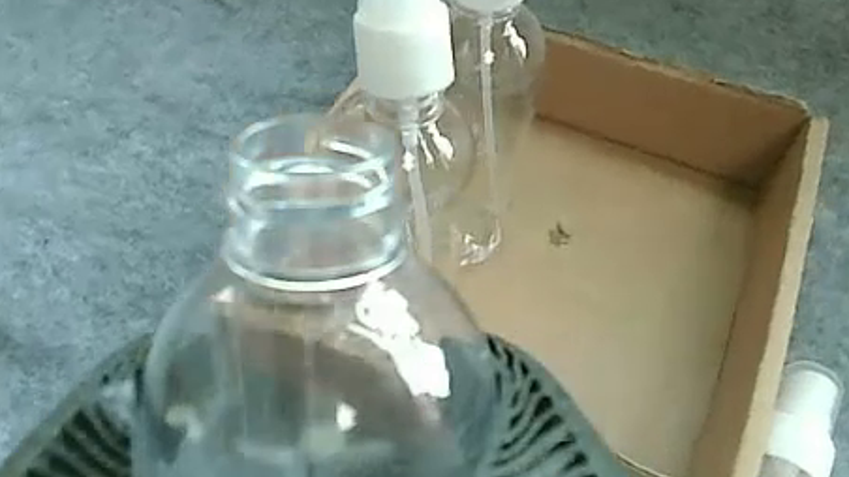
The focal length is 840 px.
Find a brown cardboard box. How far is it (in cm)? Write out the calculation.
Position in the image: (645, 275)
Endpoints: (498, 253), (788, 336)
Size in pixels = sqrt((788 - 498)^2 + (336 - 253)^2) = 302 px
Real size: about 9.7 cm
Depth = focal length * real size / size in pixels = 840 * 9.7 / 302 = 27.0 cm
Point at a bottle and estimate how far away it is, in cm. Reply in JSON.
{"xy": [402, 23], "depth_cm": 18.7}
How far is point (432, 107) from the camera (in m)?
0.206
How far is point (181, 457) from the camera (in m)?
0.103
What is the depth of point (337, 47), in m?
0.378
